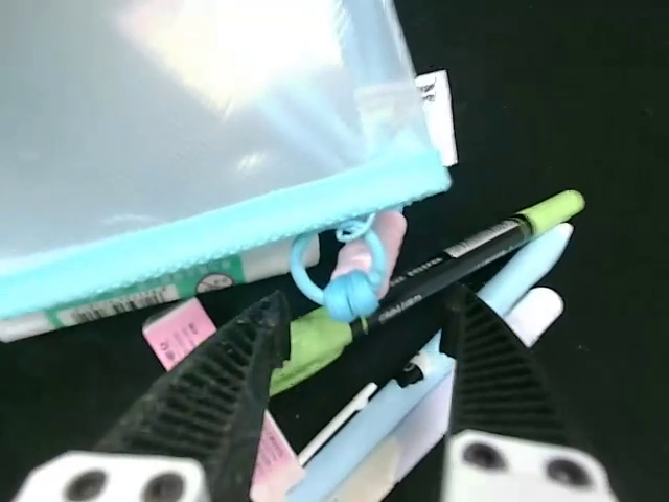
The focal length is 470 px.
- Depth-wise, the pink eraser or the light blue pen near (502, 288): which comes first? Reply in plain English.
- It's the pink eraser.
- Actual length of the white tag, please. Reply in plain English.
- Roughly 1.3 inches at its longest.
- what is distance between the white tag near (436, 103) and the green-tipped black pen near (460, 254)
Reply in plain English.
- The distance is about 2.1 inches.
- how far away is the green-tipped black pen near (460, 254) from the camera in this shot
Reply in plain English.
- Maybe 6.0 inches.
